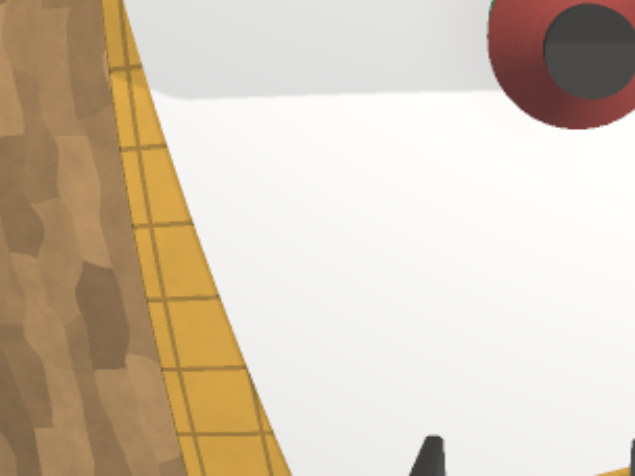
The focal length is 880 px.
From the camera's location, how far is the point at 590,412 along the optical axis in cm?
45.7

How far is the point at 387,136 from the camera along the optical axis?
0.43 m

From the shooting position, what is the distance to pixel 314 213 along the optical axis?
1.479ft

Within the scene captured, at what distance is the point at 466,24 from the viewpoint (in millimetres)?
407

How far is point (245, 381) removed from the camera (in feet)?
1.61

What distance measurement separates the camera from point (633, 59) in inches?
10.09
